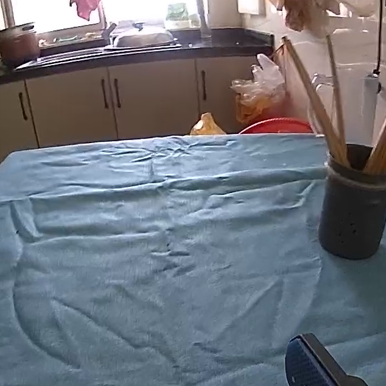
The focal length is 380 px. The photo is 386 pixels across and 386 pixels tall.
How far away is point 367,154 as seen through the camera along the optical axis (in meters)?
0.390

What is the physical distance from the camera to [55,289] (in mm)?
334

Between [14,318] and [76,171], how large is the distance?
0.321 metres

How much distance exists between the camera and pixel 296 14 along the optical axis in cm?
110.0

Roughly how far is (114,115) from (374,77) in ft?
4.018

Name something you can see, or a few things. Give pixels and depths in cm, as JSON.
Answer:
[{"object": "blue-cloth-covered tabletop", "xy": [132, 310], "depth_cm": 31.4}, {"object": "dark cylindrical holder", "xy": [357, 212], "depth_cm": 35.1}]

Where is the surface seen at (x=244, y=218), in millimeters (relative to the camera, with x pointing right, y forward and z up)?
(62, 449, -30)

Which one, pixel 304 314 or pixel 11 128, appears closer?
pixel 304 314

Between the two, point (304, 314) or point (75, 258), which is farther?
point (75, 258)

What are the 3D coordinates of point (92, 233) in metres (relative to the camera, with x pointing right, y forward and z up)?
(-0.116, 0.422, -0.047)

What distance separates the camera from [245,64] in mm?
1541

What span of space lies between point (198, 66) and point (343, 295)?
136.5 cm

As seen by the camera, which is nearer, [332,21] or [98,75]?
[332,21]

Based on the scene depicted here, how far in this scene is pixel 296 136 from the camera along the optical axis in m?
0.705

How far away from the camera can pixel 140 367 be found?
259 mm

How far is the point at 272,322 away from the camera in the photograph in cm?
30.0

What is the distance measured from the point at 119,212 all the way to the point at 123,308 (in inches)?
6.73

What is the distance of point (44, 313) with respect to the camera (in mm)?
305
